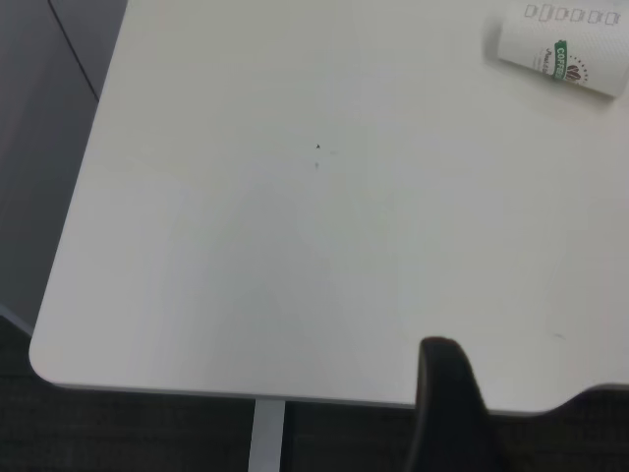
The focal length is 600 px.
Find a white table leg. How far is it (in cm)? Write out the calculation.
Position in the image: (265, 452)
Edges: (252, 435), (281, 437)
Span in the image = sqrt((281 - 252)**2 + (437 - 435)**2) = 29 px
Physical span ~ 5.7 cm
Depth = focal length * physical span / span in the image = 600 * 5.7 / 29 = 117.9 cm
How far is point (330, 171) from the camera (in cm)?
55.1
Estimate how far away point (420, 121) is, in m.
0.575
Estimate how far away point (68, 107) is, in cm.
101.0
